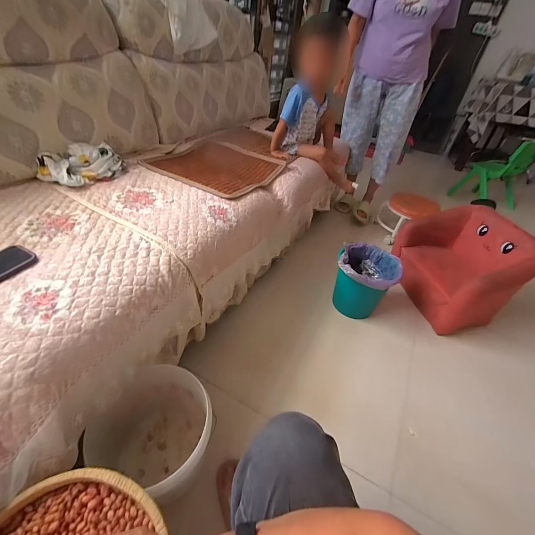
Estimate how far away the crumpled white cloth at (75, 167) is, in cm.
85.3
